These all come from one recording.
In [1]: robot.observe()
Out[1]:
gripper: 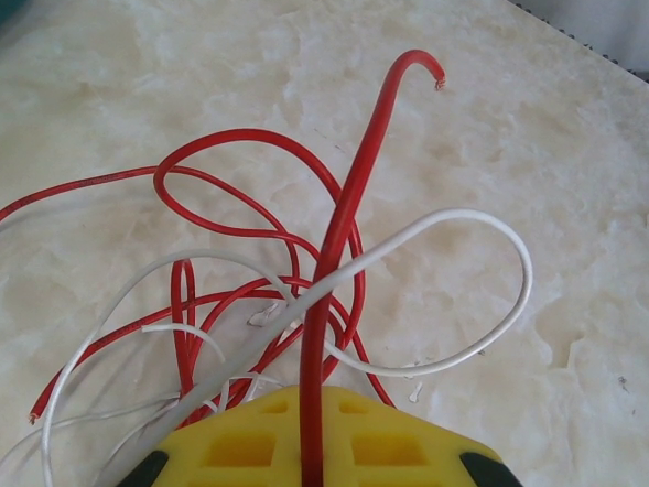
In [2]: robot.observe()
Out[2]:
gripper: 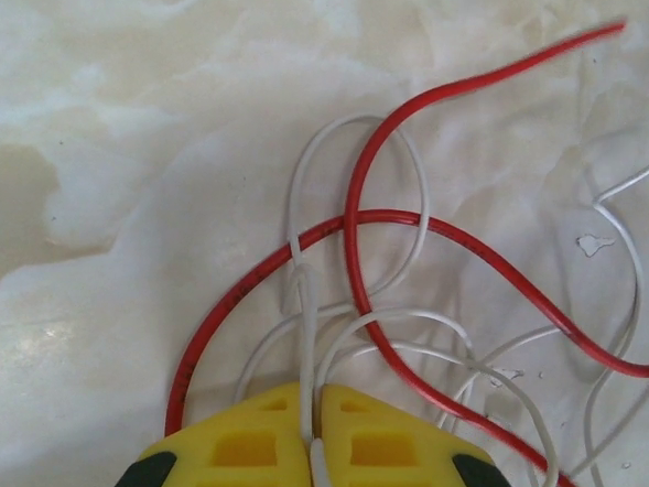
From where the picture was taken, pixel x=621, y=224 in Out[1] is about 30.9cm away.
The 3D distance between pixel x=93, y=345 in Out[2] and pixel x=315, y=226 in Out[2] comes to 5.2cm.
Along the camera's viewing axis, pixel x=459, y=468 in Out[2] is 6.0cm out.
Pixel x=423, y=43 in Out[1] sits 35.3cm from the camera.
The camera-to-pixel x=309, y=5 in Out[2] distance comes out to 10.4cm.
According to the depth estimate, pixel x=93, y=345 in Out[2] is 8.2cm from the camera.
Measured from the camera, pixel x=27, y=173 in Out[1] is 19.0cm away.
